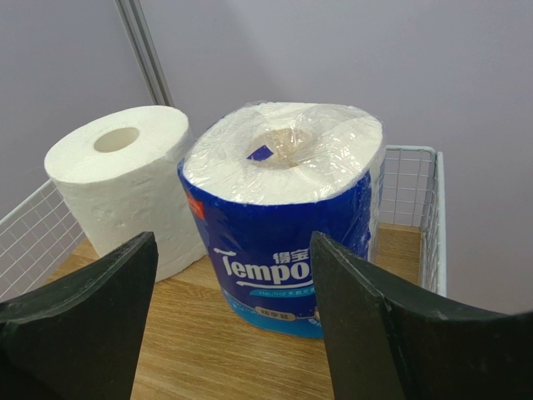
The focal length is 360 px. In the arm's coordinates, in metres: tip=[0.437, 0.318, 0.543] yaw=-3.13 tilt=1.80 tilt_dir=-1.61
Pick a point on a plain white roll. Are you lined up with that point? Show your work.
Plain white roll: at (111, 163)
Where the gripper would land if lowered vertically: (269, 371)
Error right in the picture ≈ -0.083 m
Error up in the picture ≈ 0.095 m
Picture right, in the arm's axes = (cos(yaw), sin(yaw)) = (cos(-3.13), sin(-3.13)) = (-1.000, -0.012)
Picture up, in the arm's axes = (-sin(yaw), cos(yaw)) = (0.012, -1.000)
Move = error right × picture right + error up × picture up = -0.083 × (-1.000, -0.012) + 0.095 × (0.012, -1.000) = (0.084, -0.094) m
Target = tip + move = (0.437, 0.318) + (0.084, -0.094) = (0.521, 0.224) m
Length of the move = √(0.084² + (-0.094)²) = 0.126 m
Lined up (within 0.02 m)? 0.126 ≥ 0.02, so no
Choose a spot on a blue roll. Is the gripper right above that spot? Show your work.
Blue roll: at (281, 170)
Where the gripper would land if lowered vertically: (269, 371)
Error right in the picture ≈ 0.025 m
Error up in the picture ≈ 0.039 m
Picture right, in the arm's axes = (cos(yaw), sin(yaw)) = (cos(-3.13), sin(-3.13)) = (-1.000, -0.012)
Picture up, in the arm's axes = (-sin(yaw), cos(yaw)) = (0.012, -1.000)
Move = error right × picture right + error up × picture up = 0.025 × (-1.000, -0.012) + 0.039 × (0.012, -1.000) = (-0.025, -0.039) m
Target = tip + move = (0.437, 0.318) + (-0.025, -0.039) = (0.412, 0.279) m
Length of the move = √((-0.025)² + (-0.039)²) = 0.046 m
Lined up (within 0.02 m)? 0.046 ≥ 0.02, so no
